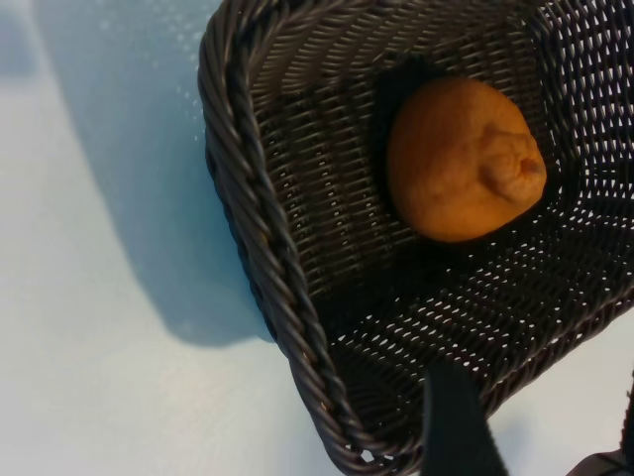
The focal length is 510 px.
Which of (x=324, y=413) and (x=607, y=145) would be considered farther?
(x=607, y=145)

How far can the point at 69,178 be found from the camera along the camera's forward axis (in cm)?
21.8

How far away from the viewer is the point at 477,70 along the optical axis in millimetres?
309

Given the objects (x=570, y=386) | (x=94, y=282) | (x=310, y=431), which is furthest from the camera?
(x=570, y=386)

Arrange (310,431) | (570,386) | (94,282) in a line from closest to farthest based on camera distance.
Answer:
(94,282) < (310,431) < (570,386)

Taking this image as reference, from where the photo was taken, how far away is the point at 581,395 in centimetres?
44.8

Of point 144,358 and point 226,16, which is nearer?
point 226,16

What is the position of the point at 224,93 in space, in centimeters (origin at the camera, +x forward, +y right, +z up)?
(17.0, -3.3, 4.3)

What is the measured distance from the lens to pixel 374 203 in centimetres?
28.7

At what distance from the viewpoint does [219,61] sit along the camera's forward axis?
169mm

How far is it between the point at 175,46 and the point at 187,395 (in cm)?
17.0

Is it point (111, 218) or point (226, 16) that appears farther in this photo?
point (111, 218)

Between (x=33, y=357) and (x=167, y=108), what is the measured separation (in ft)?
0.403

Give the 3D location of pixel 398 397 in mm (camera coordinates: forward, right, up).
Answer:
(236, 34, -79)

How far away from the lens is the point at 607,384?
469mm

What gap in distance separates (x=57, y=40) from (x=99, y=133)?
0.129ft

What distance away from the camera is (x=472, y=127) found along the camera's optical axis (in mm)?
254

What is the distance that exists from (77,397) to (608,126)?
33.6cm

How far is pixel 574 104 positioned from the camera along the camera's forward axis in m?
0.328

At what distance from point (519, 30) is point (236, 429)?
11.34 inches

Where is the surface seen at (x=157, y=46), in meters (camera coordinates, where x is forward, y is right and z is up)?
(0.230, -0.074, 0.080)

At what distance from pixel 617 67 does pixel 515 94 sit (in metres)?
0.062

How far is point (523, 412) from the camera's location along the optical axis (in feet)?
1.330
